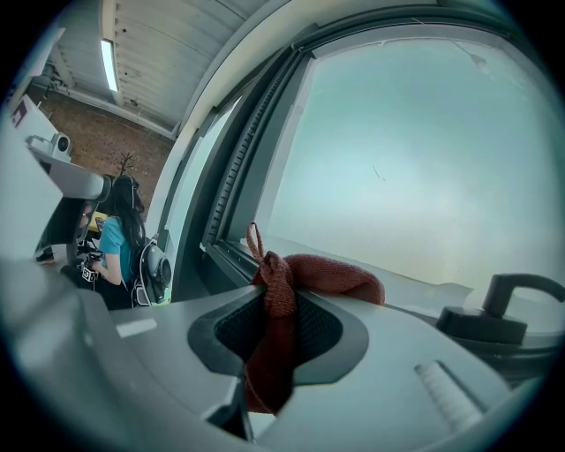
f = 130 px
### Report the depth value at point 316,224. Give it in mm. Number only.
196

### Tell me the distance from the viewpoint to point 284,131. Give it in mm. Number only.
305

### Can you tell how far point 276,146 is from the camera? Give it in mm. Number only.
302

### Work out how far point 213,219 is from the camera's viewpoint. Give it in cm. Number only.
23.8

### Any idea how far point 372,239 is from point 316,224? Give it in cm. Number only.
8.0

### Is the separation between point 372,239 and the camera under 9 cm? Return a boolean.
False

